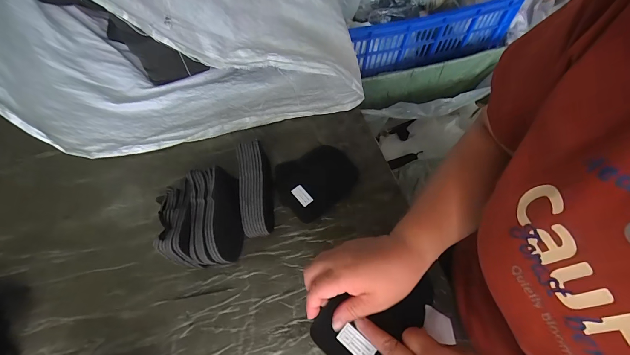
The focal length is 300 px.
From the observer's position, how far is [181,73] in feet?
2.15

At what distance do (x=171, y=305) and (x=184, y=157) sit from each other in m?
0.27

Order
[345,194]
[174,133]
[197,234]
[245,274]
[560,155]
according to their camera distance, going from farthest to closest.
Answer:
[174,133], [345,194], [245,274], [197,234], [560,155]

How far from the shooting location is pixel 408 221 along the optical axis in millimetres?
328

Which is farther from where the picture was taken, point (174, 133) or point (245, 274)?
point (174, 133)

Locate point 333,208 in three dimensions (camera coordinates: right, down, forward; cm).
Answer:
(3.2, 5.5, 52.8)

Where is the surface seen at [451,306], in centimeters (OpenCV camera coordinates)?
(20.4, 19.3, 44.7)

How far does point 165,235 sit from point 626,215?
458mm

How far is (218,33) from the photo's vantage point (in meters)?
0.51

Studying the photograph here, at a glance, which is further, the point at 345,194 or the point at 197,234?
the point at 345,194

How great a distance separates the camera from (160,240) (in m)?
0.40

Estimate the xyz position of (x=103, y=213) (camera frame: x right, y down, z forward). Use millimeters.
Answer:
(-377, 63, 530)

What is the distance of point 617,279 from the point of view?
17.8 centimetres

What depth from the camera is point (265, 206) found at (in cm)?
53.2

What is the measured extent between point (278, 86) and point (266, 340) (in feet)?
1.69

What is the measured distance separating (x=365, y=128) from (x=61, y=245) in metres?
0.59

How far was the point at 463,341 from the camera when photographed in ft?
1.38

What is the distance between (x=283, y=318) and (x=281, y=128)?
0.36 m

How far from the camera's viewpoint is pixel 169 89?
657mm

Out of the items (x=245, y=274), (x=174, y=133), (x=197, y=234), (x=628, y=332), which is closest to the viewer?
(x=628, y=332)

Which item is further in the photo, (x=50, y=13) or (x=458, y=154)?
(x=50, y=13)

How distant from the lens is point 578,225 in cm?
19.4

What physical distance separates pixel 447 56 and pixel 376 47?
0.958ft
